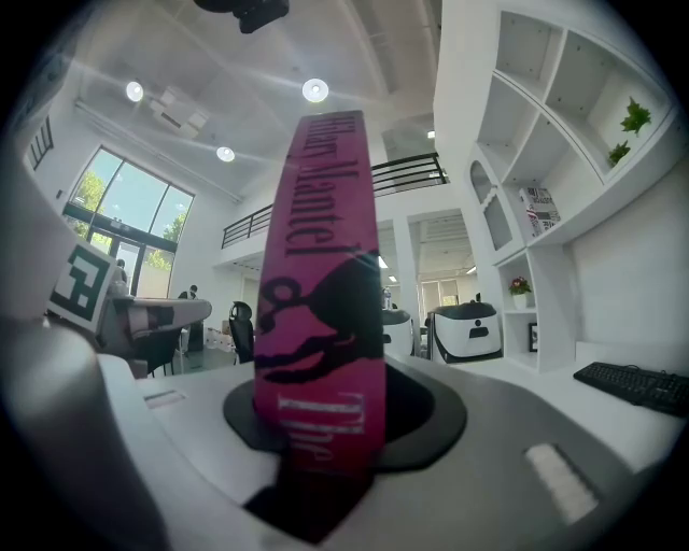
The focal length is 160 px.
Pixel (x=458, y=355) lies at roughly 1.00 meters from the camera.
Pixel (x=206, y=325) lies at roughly 3.72 meters from the camera.
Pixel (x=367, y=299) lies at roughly 0.06 meters from the camera.
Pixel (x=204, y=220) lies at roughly 3.94 meters from the camera.
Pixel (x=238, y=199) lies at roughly 4.85 meters from the camera.
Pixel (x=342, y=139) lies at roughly 0.10 meters from the camera.
